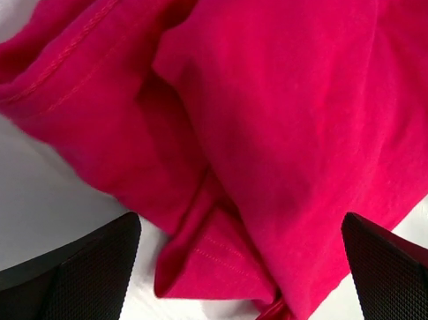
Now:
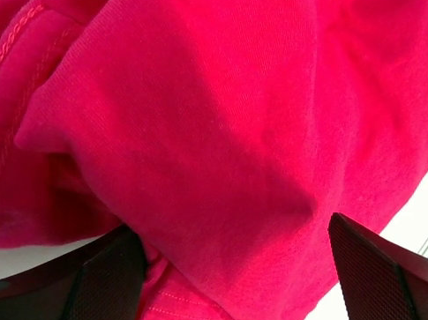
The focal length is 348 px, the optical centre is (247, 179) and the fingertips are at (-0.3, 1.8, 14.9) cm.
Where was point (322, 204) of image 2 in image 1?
[361, 177]
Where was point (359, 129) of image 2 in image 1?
[396, 114]
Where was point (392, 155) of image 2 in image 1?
[421, 143]
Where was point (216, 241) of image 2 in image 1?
[277, 190]
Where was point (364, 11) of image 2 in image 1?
[412, 7]
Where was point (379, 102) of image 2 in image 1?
[415, 91]
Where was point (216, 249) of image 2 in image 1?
[275, 199]
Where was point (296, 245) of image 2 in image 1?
[336, 213]
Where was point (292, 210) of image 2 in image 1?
[337, 176]
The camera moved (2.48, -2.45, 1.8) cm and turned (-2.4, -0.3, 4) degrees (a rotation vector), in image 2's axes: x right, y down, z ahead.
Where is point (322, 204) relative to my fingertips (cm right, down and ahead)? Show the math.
In image 1: (361, 177)
Lens distortion: small
With the camera's turn undone = (361, 177) rotated by (2.4, 0.3, -4) degrees = (362, 154)
Shift in y = 154 − 204 = -50 px
Pixels from centre = 154 − 179 = -25 px
Depth = (focal length × move down − pixels from centre × move ahead) ÷ shift = (348 × (-2.45) − (-25) × 1.8) ÷ (-50) = (-852.6 − (-45)) ÷ (-50) = -807.6 ÷ (-50) = 16.2 cm
Right of the camera = (x − centre x) × depth ÷ focal length = (322 − 247) × 16.2 ÷ 348 = 3.5 cm
Down from the camera = (y − centre y) × depth ÷ focal length = (204 − 179) × 16.2 ÷ 348 = 1.2 cm
Offset = (right, down, depth) − fingertips = (3.5, 1.2, 16.2) − (-0.3, 1.8, 14.9) = (3.8, -0.6, 1.3) cm
If I closed now, would that point be between the fingertips? maybe
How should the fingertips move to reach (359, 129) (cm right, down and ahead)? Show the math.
In image 1: (396, 114)
Lens distortion: small
With the camera's turn undone = (396, 114) rotated by (2.4, 0.3, -4) degrees = (394, 88)
Shift in y = 88 − 129 = -41 px
Pixels from centre = 88 − 179 = -91 px
Depth = (focal length × move down − pixels from centre × move ahead) ÷ shift = (348 × (-2.45) − (-91) × 1.8) ÷ (-41) = (-852.6 − (-163.8)) ÷ (-41) = -688.8 ÷ (-41) = 16.8 cm
Right of the camera = (x − centre x) × depth ÷ focal length = (359 − 247) × 16.8 ÷ 348 = 5.4 cm
Down from the camera = (y − centre y) × depth ÷ focal length = (129 − 179) × 16.8 ÷ 348 = -2.4 cm
Offset = (right, down, depth) − fingertips = (5.4, -2.4, 16.8) − (-0.3, 1.8, 14.9) = (5.7, -4.2, 1.9) cm
If I closed now, would that point be between the fingertips? no
